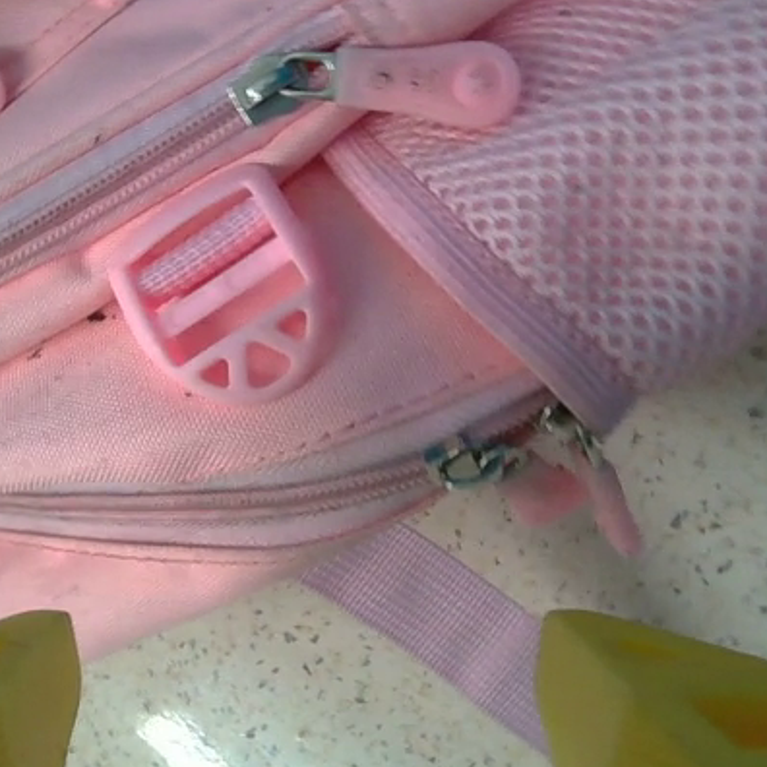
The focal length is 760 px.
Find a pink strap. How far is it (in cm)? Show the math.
Pixel: (398, 582)
Endpoints: (424, 662), (483, 580)
Span in pixels = √((483 − 424)² + (662 − 580)²) = 101 px
Actual span ≈ 3.1 cm
Distance = focal length × actual span / span in pixels = 760 × 3.1 / 101 = 23.3 cm
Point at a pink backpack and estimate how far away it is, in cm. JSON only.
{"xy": [239, 223], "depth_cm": 12.9}
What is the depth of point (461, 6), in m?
0.125
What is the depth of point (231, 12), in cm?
13.7
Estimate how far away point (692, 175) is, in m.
0.114
